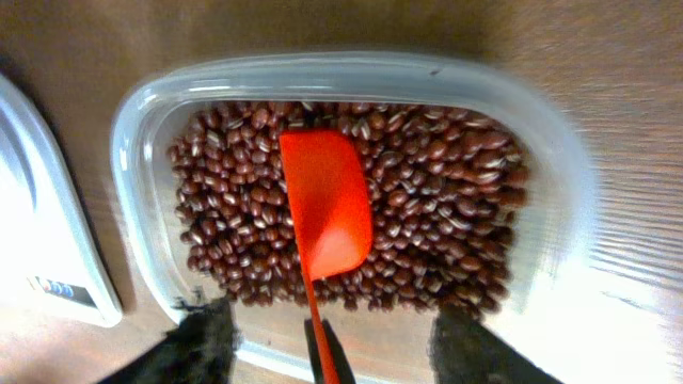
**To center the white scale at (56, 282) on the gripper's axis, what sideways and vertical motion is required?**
left: 23.6 cm and down: 11.6 cm

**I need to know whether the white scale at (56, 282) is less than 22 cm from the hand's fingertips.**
no

